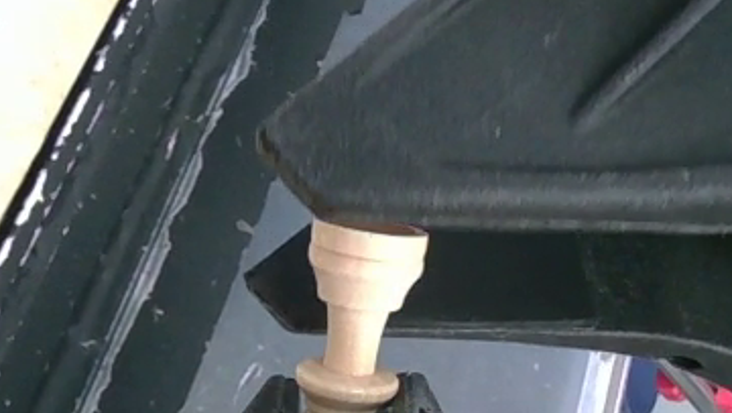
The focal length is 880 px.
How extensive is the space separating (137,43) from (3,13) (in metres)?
0.062

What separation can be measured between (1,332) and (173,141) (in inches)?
4.54

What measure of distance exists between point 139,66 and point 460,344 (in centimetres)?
30.2

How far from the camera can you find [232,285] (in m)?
0.433

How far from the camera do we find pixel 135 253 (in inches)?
15.38

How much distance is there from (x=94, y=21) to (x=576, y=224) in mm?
329

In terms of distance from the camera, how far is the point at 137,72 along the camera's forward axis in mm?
398

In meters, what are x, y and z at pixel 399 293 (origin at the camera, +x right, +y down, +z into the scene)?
(0.005, 0.012, 0.122)

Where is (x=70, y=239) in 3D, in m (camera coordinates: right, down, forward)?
(-0.123, 0.014, 0.369)

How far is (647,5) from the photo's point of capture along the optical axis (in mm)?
107

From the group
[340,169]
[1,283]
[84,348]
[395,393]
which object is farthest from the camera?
[84,348]

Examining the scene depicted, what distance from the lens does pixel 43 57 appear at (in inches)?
14.39

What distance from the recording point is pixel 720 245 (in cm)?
15.7

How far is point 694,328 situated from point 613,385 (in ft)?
2.270

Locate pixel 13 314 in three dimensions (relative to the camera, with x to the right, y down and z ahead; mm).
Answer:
(-139, 43, 349)

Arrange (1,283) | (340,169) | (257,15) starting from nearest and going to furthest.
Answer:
1. (340,169)
2. (1,283)
3. (257,15)

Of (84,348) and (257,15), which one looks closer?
(84,348)

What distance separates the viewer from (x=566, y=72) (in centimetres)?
10.3

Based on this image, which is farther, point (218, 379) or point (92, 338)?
point (218, 379)

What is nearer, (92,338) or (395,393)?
(395,393)

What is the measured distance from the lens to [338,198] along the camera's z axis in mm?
96

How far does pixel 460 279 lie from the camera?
147 mm

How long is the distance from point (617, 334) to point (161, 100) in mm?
301
